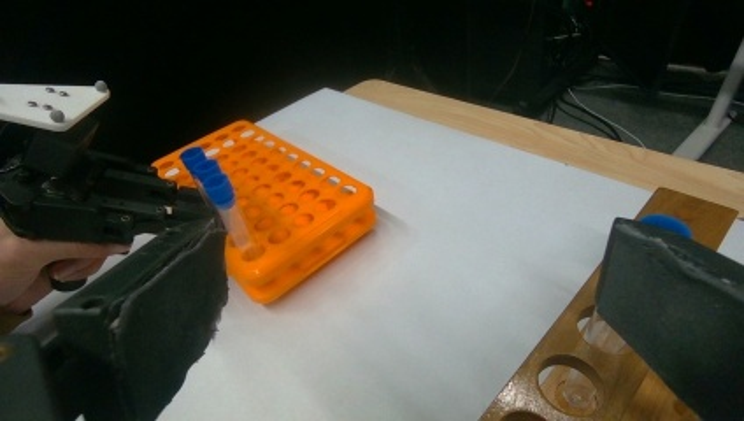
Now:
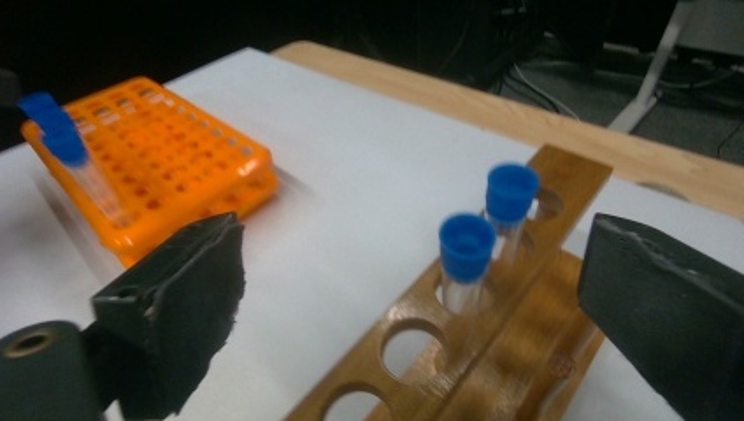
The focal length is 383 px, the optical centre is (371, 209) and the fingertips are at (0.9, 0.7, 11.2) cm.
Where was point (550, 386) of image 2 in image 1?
out of view
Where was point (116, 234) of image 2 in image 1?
[246, 265]
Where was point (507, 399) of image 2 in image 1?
out of view
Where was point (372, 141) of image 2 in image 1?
[459, 177]
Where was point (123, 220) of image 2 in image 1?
[251, 252]
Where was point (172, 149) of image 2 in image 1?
[282, 188]
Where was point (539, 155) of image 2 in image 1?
[656, 198]
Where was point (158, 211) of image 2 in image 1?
[279, 245]
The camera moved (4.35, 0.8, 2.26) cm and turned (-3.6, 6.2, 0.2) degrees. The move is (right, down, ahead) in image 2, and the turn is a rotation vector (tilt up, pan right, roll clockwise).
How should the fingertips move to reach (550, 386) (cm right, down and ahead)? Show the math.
Same point in image 1: out of view, so can't triangulate
Depth ≈ 18.1 cm
Right of the camera = (x − centre x) × depth ÷ focal length = (550 − 371) × 18.1 ÷ 383 = 8.5 cm
Down from the camera = (y − centre y) × depth ÷ focal length = (386 − 209) × 18.1 ÷ 383 = 8.4 cm
Offset = (right, down, depth) − fingertips = (8.5, 8.4, 18.1) − (0.9, 0.7, 11.2) = (7.6, 7.7, 6.9) cm
If I closed now, would that point be between the fingertips? no
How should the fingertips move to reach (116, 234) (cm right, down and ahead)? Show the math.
Same point in image 1: (246, 265)
Lens distortion: small
Without the rotation = (246, 265) rotated by (3.6, -6.2, -0.2) degrees = (200, 243)
Shift in x = 200 − 116 = 84 px
Pixels from centre = 200 − 371 = -171 px
Depth = (focal length × move right − pixels from centre × move ahead) ÷ shift = (383 × 4.35 − (-171) × 2.26) ÷ 84 = (1666.05 − (-386.46)) ÷ 84 = 2052.51 ÷ 84 = 24.4 cm
Right of the camera ≈ -16.4 cm
Down from the camera ≈ 1.6 cm
Offset = (right, down, depth) − fingertips = (-16.4, 1.6, 24.4) − (0.9, 0.7, 11.2) = (-17.3, 0.9, 13.2) cm
If I closed now, would that point be between the fingertips? no
